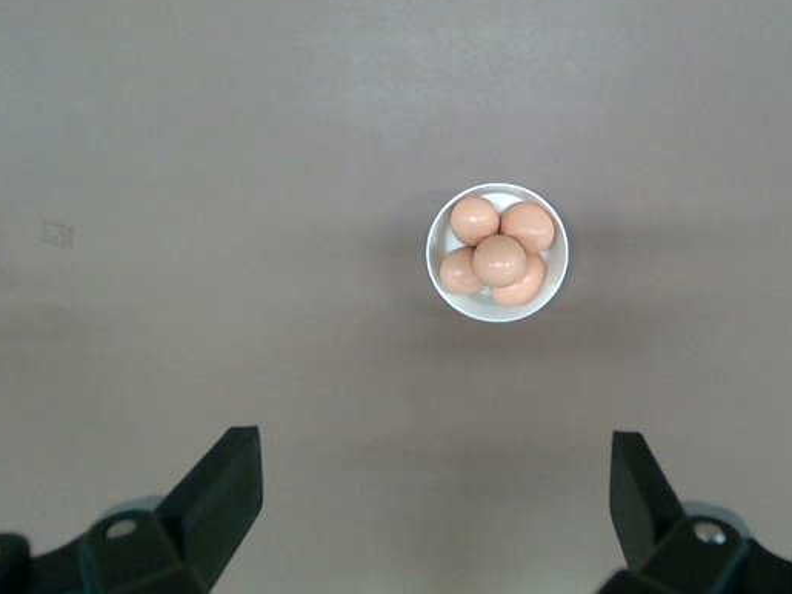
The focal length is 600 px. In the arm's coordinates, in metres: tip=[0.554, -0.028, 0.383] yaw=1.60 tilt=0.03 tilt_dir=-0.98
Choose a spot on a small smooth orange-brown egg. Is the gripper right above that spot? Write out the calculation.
Small smooth orange-brown egg: at (499, 256)
Going straight down, the gripper lands at: (474, 248)
Offset right in the image ≈ 0.019 m
Offset up in the image ≈ -0.004 m
Image right, in the arm's axes = (cos(yaw), sin(yaw)) = (cos(1.60), sin(1.60)) = (-0.029, 1.000)
Image up, in the arm's axes = (-sin(yaw), cos(yaw)) = (-1.000, -0.029)
Move = offset right · image right + offset up · image up = 0.019 · (-0.029, 1.000) + (-0.004) · (-1.000, -0.029) = (0.003, 0.019) m
New position = tip + move = (0.554, -0.028) + (0.003, 0.019) = (0.557, -0.009) m
Length of the move = √(0.003² + 0.019²) = 0.019 m
Lined up (within 0.02 m)? 0.019 < 0.02, so yes
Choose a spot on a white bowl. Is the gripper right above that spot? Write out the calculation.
White bowl: at (479, 305)
Going straight down, the gripper lands at: (474, 248)
Offset right in the image ≈ 0.002 m
Offset up in the image ≈ -0.054 m
Image right, in the arm's axes = (cos(yaw), sin(yaw)) = (cos(1.60), sin(1.60)) = (-0.029, 1.000)
Image up, in the arm's axes = (-sin(yaw), cos(yaw)) = (-1.000, -0.029)
Move = offset right · image right + offset up · image up = 0.002 · (-0.029, 1.000) + (-0.054) · (-1.000, -0.029) = (0.054, 0.004) m
New position = tip + move = (0.554, -0.028) + (0.054, 0.004) = (0.608, -0.024) m
Length of the move = √(0.054² + 0.004²) = 0.054 m
Lined up (within 0.02 m)? 0.054 ≥ 0.02, so no
